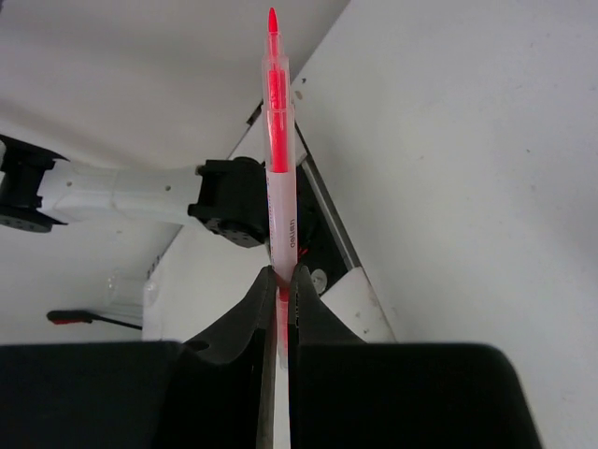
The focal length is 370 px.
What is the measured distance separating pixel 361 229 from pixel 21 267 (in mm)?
830

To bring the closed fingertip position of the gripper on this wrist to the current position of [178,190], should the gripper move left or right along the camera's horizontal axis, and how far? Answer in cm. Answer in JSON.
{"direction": "left", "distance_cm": 12.4}

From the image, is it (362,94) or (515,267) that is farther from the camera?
(362,94)

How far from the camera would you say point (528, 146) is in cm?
28.9

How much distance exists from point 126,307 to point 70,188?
23.29 inches

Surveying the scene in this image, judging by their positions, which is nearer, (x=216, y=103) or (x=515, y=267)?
(x=515, y=267)

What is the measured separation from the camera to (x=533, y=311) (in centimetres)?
25.4

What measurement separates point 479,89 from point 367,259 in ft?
0.634

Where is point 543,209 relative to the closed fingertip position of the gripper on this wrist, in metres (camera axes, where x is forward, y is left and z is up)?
(0.119, -0.183, 0.032)

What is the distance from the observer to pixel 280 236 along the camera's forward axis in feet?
0.416

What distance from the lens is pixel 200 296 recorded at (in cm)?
67.8

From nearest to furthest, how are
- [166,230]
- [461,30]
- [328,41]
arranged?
[461,30]
[328,41]
[166,230]

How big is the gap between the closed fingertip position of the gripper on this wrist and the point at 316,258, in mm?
295

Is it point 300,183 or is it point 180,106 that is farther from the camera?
point 180,106

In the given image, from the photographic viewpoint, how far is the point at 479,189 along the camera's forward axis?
12.23 inches

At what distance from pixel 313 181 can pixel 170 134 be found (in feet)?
1.105

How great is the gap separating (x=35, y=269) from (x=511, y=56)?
992mm

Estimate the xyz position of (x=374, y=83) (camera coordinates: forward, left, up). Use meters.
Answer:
(0.456, -0.091, 0.177)

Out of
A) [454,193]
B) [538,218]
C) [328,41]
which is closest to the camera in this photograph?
[538,218]

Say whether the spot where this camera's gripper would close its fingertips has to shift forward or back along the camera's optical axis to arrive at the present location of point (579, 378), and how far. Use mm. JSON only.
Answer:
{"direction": "forward", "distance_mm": 76}

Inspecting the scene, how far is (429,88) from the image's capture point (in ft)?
1.261

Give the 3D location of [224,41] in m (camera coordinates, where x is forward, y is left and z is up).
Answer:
(0.588, 0.122, 0.297)

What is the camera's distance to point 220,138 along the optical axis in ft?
2.347

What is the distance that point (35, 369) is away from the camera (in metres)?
0.032

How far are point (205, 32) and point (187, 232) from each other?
41.5 centimetres

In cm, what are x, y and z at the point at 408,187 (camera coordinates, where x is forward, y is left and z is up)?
(37.1, -10.9, 4.0)

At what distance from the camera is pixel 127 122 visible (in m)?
0.645
